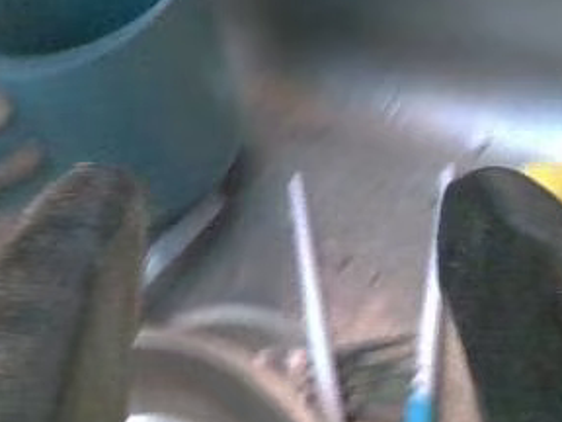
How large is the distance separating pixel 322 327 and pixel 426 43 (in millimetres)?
105

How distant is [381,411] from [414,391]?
0.011 metres

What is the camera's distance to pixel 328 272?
0.898 ft

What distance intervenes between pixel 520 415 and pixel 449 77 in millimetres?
213

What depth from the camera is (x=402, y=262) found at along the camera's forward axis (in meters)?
0.269

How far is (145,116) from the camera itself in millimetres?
249

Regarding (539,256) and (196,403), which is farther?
(196,403)

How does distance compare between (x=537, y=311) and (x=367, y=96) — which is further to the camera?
(x=367, y=96)

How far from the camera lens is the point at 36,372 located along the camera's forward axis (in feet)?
0.196

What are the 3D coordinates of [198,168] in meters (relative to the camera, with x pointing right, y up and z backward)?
(-0.030, 0.015, -0.279)

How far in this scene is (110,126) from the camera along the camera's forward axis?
24.7cm

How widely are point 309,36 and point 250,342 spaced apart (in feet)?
0.395

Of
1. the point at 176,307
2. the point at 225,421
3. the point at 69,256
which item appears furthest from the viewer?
the point at 176,307

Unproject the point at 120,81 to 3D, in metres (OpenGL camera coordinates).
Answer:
(-0.049, 0.040, -0.235)

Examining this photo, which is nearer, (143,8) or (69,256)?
(69,256)

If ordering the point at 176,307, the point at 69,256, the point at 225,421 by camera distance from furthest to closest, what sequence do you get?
the point at 176,307
the point at 225,421
the point at 69,256

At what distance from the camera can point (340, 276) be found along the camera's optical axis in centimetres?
27.2

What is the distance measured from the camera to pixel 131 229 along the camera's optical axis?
0.280 ft

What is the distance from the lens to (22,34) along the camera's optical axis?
0.890 feet

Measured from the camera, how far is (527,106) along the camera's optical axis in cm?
26.6

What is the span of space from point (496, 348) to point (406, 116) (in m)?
0.214

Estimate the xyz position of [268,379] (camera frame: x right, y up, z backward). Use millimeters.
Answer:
(-4, -49, -232)

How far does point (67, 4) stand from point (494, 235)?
9.05 inches
